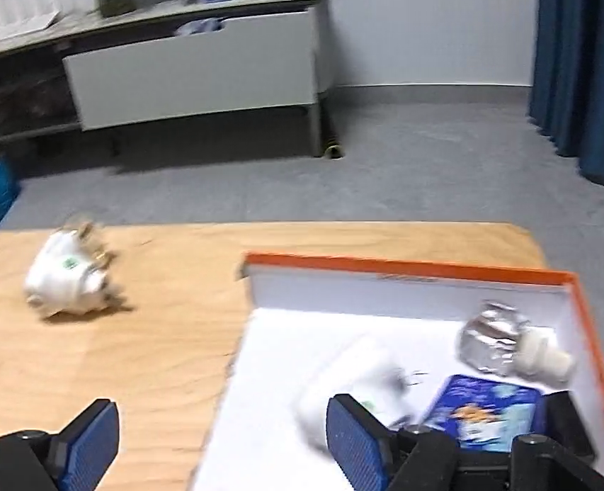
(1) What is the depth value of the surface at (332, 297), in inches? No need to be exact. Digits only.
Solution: 14
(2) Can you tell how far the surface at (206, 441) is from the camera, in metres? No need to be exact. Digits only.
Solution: 0.28
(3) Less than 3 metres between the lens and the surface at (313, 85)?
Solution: Yes
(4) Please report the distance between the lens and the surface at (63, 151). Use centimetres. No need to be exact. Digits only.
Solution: 158
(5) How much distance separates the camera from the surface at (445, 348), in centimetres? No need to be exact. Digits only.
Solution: 33
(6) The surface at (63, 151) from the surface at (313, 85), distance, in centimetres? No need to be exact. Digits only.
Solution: 89
